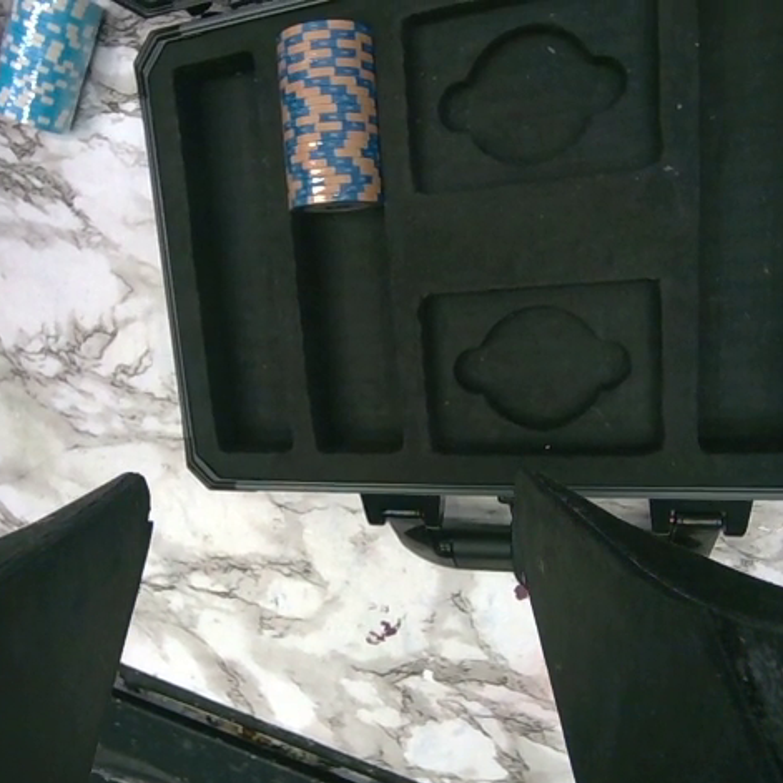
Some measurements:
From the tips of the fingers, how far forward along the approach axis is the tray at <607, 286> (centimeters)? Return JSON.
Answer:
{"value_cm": 11.5}
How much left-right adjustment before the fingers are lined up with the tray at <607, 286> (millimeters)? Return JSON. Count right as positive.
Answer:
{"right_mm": 104}
